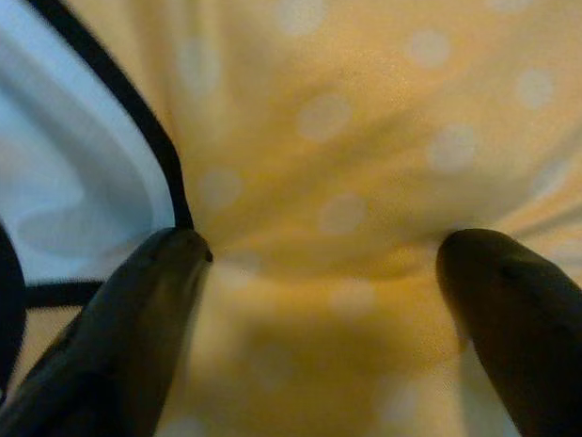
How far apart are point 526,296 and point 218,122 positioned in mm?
74

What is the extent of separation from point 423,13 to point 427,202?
0.143 ft

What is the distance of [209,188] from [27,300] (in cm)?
5.1

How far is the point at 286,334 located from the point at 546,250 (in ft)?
0.242

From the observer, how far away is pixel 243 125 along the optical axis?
0.089 metres

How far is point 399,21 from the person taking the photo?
0.085 meters

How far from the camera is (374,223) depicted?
0.316 feet

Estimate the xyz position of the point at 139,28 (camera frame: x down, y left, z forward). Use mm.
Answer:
(-43, 34, 84)

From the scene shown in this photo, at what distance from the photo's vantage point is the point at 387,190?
0.093 meters

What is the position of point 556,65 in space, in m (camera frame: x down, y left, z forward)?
(-0.036, -0.063, 0.089)

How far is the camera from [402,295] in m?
0.100

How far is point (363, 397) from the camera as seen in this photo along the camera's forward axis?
0.097 metres

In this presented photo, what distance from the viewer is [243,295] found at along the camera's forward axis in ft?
0.327

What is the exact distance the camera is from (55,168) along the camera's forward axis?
90 mm

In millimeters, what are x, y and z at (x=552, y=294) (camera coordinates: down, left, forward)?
(14, -47, 69)

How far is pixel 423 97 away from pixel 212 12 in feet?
0.167

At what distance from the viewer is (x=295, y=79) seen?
0.085 metres
